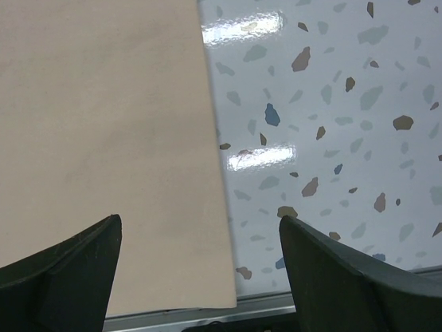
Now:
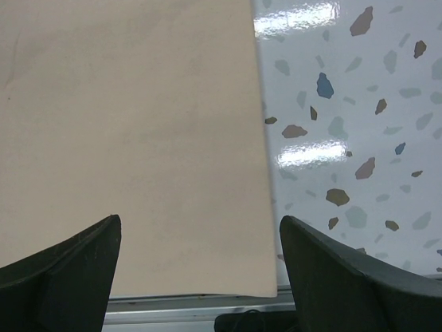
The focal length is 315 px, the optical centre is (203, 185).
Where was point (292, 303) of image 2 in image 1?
[253, 311]
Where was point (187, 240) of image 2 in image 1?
[150, 260]
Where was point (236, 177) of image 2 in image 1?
[194, 199]
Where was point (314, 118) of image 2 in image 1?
[263, 143]
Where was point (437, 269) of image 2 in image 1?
hidden
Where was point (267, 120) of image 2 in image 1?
[221, 146]
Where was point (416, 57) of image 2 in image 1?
[347, 90]
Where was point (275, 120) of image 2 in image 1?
[228, 145]
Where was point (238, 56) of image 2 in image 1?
[193, 87]
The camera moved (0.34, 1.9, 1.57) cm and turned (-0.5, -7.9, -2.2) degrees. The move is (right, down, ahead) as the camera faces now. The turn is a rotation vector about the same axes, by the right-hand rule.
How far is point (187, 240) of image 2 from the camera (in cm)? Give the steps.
Same point in image 1: (150, 260)
Lens distortion: small
Corrected for the turn = (150, 260) rotated by (0.5, 7.9, 2.2) degrees = (191, 255)
Parallax in y = 255 − 240 = 15 px
Pixels from centre = 255 − 185 = 70 px
Depth = (focal length × move down − pixels from centre × move ahead) ÷ parallax = (315 × 1.9 − 70 × 1.57) ÷ 15 = (598.5 − 109.9) ÷ 15 = 488.6 ÷ 15 = 32.6 cm
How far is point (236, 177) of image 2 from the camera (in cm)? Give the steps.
Same point in image 1: (194, 199)
Lens distortion: small
Corrected for the turn = (194, 199) rotated by (0.5, 7.9, 2.2) degrees = (237, 197)
Parallax in y = 197 − 177 = 20 px
Pixels from centre = 197 − 185 = 12 px
Depth = (focal length × move down − pixels from centre × move ahead) ÷ parallax = (315 × 1.9 − 12 × 1.57) ÷ 20 = (598.5 − 18.84) ÷ 20 = 579.66 ÷ 20 = 29.0 cm
